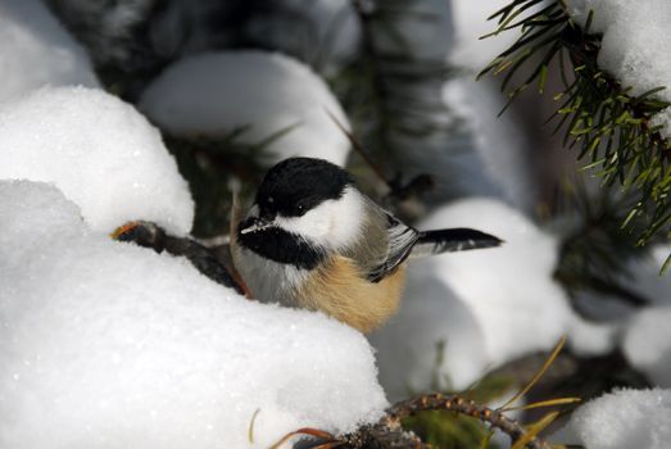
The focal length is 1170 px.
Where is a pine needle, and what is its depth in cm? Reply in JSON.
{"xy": [536, 375], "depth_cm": 37.7}
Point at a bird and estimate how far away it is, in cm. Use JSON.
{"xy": [331, 245], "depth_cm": 49.1}
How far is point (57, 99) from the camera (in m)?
0.411
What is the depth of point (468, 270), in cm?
60.7
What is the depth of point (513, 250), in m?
0.600
